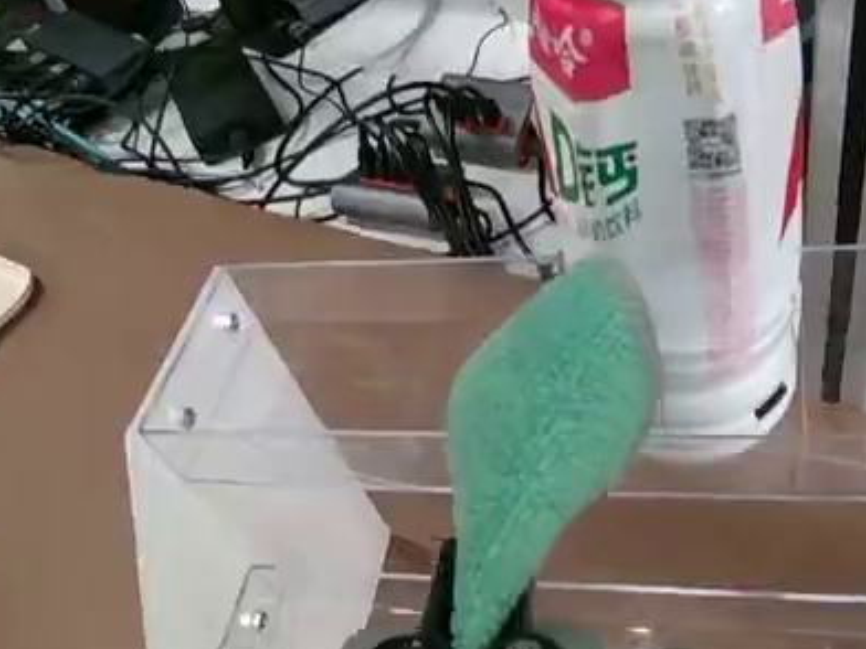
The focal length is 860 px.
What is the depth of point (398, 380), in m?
0.350
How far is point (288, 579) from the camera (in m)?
0.363
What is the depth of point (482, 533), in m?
0.137
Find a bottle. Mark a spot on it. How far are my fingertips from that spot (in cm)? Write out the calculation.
Where the fingertips would meet: pixel (492, 579), depth ≈ 15.6 cm
Bottle: pixel (666, 54), depth ≈ 16.6 cm
Forward = object depth - fingertip depth = 16.6 - 15.6 = 1.0 cm
Right of the fingertips ≈ 3.3 cm
Down from the fingertips ≈ -9.9 cm
Total distance = √(forward² + right² + down²) = √(1.0² + 3.3² + (-9.9)²) = 10.5 cm
